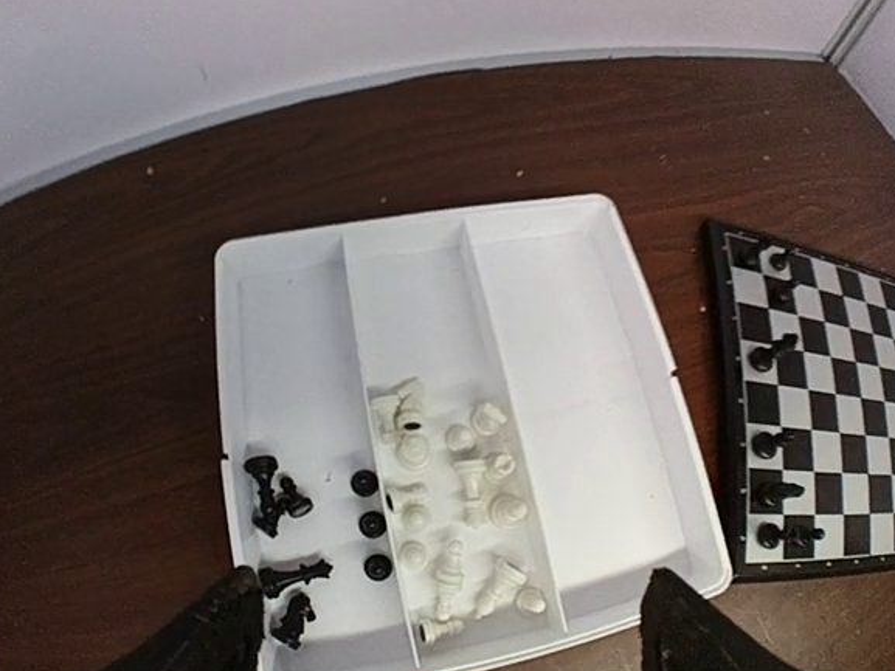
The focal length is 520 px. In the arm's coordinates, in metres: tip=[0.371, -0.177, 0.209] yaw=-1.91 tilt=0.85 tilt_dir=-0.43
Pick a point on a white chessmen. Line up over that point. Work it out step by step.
White chessmen: pixel (507, 578)
Spot straight below the gripper: (416, 569)
Error right in the image: about 0.051 m
Error up in the image: about -0.005 m
Image right, in the arm's axes = (cos(yaw), sin(yaw)) = (cos(-1.91), sin(-1.91)) = (-0.333, -0.943)
Image up, in the arm's axes = (-sin(yaw), cos(yaw)) = (0.943, -0.333)
Move = error right * image right + error up * image up = 0.051 * (-0.333, -0.943) + (-0.005) * (0.943, -0.333) = (-0.022, -0.046) m
New position = tip + move = (0.371, -0.177) + (-0.022, -0.046) = (0.349, -0.223) m
Distance to move = sqrt((-0.022)^2 + (-0.046)^2) = 0.051 m
Lined up already (within 0.02 m)? 0.051 >= 0.02, so no
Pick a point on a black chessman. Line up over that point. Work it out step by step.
Black chessman: pixel (763, 358)
Spot straight below the gripper: (416, 569)
Error right in the image: about 0.243 m
Error up in the image: about 0.128 m
Image right, in the arm's axes = (cos(yaw), sin(yaw)) = (cos(-1.91), sin(-1.91)) = (-0.333, -0.943)
Image up, in the arm's axes = (-sin(yaw), cos(yaw)) = (0.943, -0.333)
Move = error right * image right + error up * image up = 0.243 * (-0.333, -0.943) + 0.128 * (0.943, -0.333) = (0.040, -0.272) m
New position = tip + move = (0.371, -0.177) + (0.040, -0.272) = (0.411, -0.449) m
Distance to move = sqrt(0.040^2 + (-0.272)^2) = 0.275 m
Lined up already (within 0.02 m)? 0.275 >= 0.02, so no
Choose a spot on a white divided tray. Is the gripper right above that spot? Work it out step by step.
White divided tray: pixel (515, 307)
Spot straight below the gripper: (416, 569)
Error right in the image: about 0.063 m
Error up in the image: about 0.169 m
Image right, in the arm's axes = (cos(yaw), sin(yaw)) = (cos(-1.91), sin(-1.91)) = (-0.333, -0.943)
Image up, in the arm's axes = (-sin(yaw), cos(yaw)) = (0.943, -0.333)
Move = error right * image right + error up * image up = 0.063 * (-0.333, -0.943) + 0.169 * (0.943, -0.333) = (0.138, -0.116) m
New position = tip + move = (0.371, -0.177) + (0.138, -0.116) = (0.509, -0.293) m
Distance to move = sqrt(0.138^2 + (-0.116)^2) = 0.180 m
Lined up (within 0.02 m)? 0.180 >= 0.02, so no
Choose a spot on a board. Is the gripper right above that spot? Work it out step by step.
Board: pixel (846, 397)
Spot straight below the gripper: (416, 569)
Error right in the image: about 0.334 m
Error up in the image: about 0.100 m
Image right, in the arm's axes = (cos(yaw), sin(yaw)) = (cos(-1.91), sin(-1.91)) = (-0.333, -0.943)
Image up, in the arm's axes = (-sin(yaw), cos(yaw)) = (0.943, -0.333)
Move = error right * image right + error up * image up = 0.334 * (-0.333, -0.943) + 0.100 * (0.943, -0.333) = (-0.017, -0.348) m
New position = tip + move = (0.371, -0.177) + (-0.017, -0.348) = (0.354, -0.525) m
Distance to move = sqrt((-0.017)^2 + (-0.348)^2) = 0.348 m
Lined up (within 0.02 m)? 0.348 >= 0.02, so no
